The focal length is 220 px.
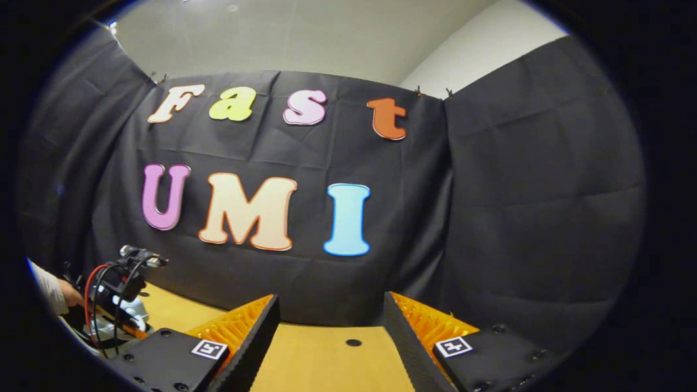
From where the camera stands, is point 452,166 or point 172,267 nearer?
point 172,267

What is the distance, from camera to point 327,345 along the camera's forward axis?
0.51 meters

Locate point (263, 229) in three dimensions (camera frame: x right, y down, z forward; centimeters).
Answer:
(-30.4, 13.7, 70.1)

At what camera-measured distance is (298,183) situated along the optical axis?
2.532 feet

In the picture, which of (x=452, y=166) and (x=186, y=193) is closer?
(x=186, y=193)

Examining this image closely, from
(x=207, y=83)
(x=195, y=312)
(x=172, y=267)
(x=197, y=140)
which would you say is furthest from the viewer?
(x=207, y=83)

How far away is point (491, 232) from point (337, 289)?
0.64m

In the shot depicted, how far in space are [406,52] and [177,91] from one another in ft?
6.21

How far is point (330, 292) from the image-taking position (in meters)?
0.69

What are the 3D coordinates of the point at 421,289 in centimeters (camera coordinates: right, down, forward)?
(31.9, 45.0, 77.4)

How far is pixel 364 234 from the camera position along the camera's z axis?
77.3cm

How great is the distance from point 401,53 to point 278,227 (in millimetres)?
1988

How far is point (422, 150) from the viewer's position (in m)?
0.92

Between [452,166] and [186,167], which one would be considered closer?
[186,167]

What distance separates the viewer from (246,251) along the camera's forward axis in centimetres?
66.8

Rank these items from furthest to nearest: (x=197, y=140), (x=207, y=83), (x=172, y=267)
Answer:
(x=207, y=83), (x=197, y=140), (x=172, y=267)

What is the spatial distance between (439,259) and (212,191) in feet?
3.27

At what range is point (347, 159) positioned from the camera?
837 millimetres

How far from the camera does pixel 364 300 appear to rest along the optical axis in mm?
712

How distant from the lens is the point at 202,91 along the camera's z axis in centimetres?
76.6

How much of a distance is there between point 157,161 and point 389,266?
1135mm

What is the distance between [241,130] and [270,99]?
224mm

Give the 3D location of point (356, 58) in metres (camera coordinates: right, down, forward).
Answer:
(0.107, -1.524, 1.624)
